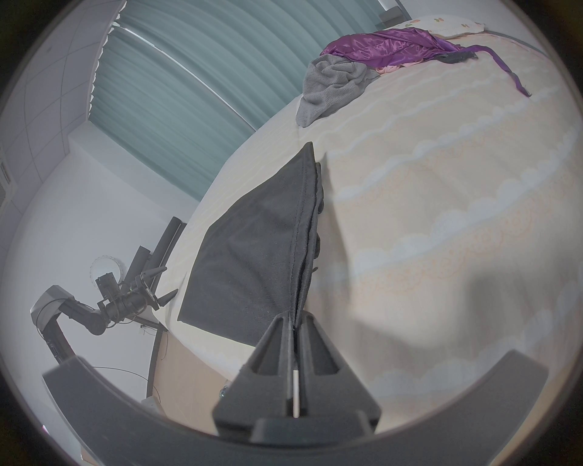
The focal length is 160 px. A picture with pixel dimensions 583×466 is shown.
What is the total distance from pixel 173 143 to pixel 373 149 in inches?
94.26

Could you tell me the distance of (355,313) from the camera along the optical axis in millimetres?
87

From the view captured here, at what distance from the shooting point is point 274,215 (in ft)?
0.557

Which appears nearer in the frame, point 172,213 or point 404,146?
point 404,146

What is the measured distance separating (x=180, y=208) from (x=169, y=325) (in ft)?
7.891

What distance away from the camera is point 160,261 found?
176.3 centimetres

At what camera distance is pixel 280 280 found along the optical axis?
0.407 ft

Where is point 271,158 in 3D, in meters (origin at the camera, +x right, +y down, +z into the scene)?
(-0.049, -0.188, 0.369)

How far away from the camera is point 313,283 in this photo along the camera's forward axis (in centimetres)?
11.9

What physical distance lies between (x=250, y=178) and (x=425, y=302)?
1.346 ft

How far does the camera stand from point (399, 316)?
7.0 cm

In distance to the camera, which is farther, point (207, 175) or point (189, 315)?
point (207, 175)

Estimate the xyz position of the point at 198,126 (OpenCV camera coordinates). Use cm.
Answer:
(-104.8, -121.6, 140.9)

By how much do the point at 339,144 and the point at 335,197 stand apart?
0.324 ft

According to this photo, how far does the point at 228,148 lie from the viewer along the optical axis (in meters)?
1.645

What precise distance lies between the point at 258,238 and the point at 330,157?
0.462ft

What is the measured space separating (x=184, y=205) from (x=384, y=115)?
2.758 metres

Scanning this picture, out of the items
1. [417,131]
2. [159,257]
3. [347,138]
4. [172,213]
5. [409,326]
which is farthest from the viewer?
[172,213]

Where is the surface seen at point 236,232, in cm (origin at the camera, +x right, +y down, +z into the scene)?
(-7.6, -0.2, 21.4)

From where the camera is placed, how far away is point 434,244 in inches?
2.91

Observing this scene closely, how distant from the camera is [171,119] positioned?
4.266 feet

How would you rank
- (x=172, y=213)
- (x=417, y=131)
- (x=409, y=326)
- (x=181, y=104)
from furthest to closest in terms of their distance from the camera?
(x=172, y=213) → (x=181, y=104) → (x=417, y=131) → (x=409, y=326)

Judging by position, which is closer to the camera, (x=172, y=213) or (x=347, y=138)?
(x=347, y=138)
